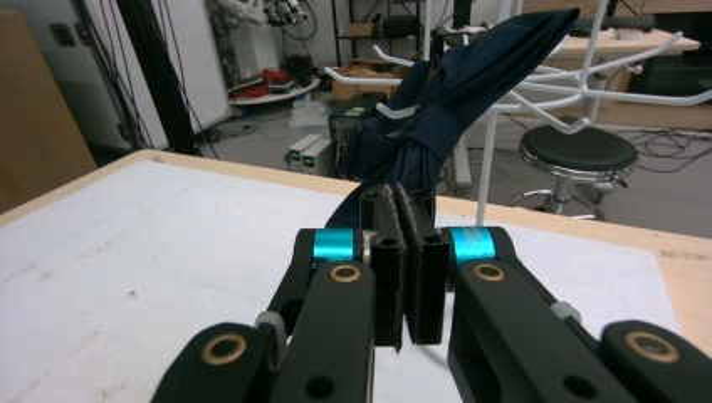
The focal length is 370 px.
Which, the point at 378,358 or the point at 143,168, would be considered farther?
the point at 143,168

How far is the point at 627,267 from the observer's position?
361 mm

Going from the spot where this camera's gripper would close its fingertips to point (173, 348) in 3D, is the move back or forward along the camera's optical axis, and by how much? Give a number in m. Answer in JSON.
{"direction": "forward", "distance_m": 0.208}

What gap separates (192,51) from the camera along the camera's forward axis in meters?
2.316

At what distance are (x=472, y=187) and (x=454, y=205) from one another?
1.311 meters

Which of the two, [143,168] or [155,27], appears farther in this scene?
[155,27]

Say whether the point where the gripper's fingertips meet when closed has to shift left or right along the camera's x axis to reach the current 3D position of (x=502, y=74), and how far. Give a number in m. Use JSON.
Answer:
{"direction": "right", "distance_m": 0.040}

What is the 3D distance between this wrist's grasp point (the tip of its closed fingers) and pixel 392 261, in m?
0.035

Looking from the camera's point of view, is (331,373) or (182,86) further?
(182,86)

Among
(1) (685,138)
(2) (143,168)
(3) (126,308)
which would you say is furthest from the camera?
(1) (685,138)

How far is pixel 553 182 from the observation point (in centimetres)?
177.7

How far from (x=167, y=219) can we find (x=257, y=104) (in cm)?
279.9

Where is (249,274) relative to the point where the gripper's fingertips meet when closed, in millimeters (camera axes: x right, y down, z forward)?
(-124, 73, 283)

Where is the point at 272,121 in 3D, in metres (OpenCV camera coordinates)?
(-0.633, -0.608, 2.797)

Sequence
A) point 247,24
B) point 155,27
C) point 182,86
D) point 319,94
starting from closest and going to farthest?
point 155,27, point 182,86, point 247,24, point 319,94

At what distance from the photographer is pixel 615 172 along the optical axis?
99.8 centimetres

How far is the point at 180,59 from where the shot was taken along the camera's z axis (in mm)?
2233

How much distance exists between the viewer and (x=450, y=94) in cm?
12.4

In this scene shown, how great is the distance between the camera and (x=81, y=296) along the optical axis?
0.385 metres

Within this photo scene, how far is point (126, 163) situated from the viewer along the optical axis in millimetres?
686

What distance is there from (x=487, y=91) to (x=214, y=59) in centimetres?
274.8

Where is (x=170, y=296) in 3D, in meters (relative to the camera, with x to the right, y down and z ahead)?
(-0.191, 0.099, 0.375)

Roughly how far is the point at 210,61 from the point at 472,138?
181.4 cm

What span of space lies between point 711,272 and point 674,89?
223.7cm

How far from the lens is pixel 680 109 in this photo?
81.24 inches

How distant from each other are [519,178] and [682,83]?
1082 millimetres

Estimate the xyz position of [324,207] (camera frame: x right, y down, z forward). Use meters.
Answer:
(-0.042, 0.009, 0.499)
